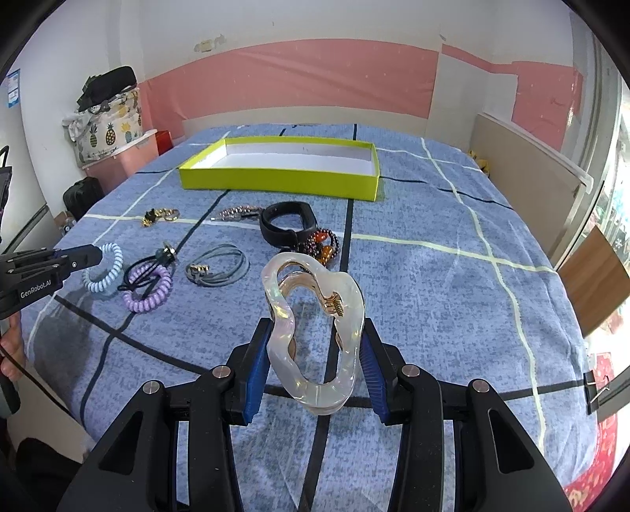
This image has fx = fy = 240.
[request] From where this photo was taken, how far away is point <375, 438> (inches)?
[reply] around 4.1 in
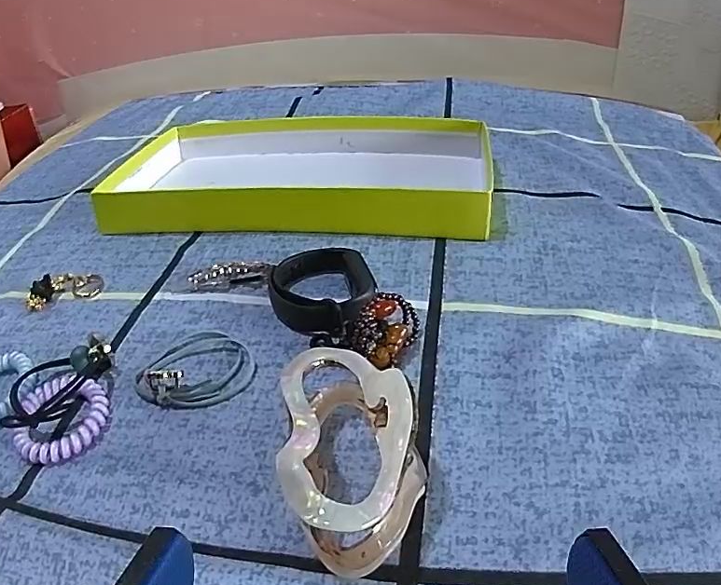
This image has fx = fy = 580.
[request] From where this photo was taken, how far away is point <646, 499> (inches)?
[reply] around 7.5 in
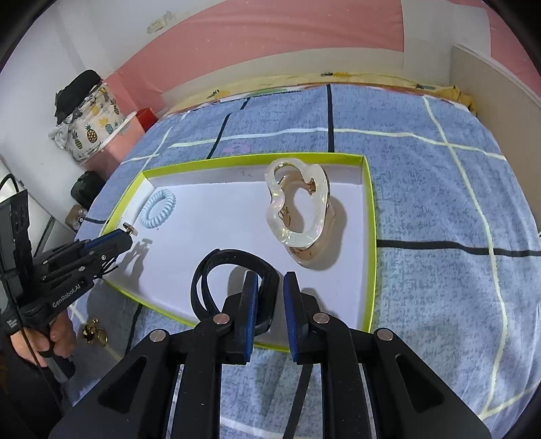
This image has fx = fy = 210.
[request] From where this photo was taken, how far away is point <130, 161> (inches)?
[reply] around 14.2 in
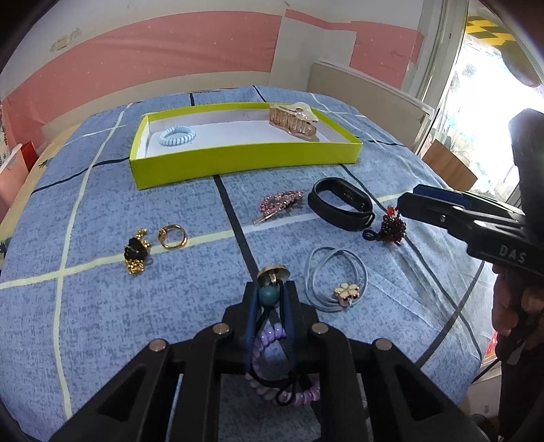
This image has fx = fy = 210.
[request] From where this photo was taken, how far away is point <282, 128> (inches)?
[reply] around 11.7 in
